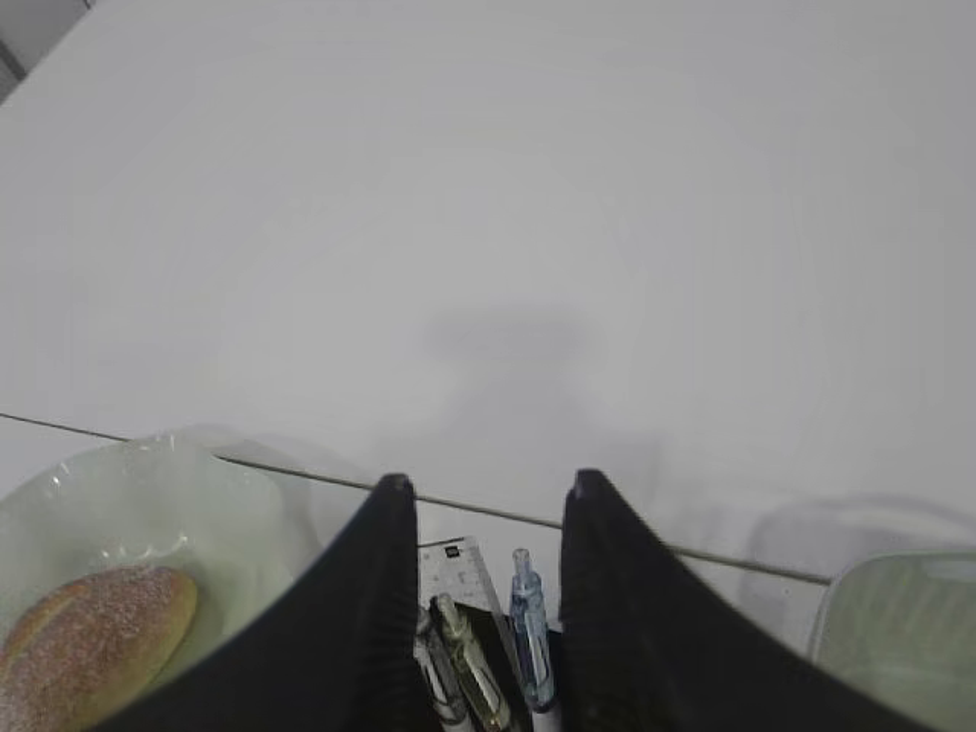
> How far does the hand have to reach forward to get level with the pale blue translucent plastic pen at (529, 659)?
11.8 cm.
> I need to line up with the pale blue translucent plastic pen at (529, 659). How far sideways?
Right by 2.0 cm.
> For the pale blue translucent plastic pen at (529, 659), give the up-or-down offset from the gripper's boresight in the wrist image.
Down by 16.6 cm.
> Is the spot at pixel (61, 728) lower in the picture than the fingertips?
Yes.
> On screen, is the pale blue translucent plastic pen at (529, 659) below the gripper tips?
Yes.
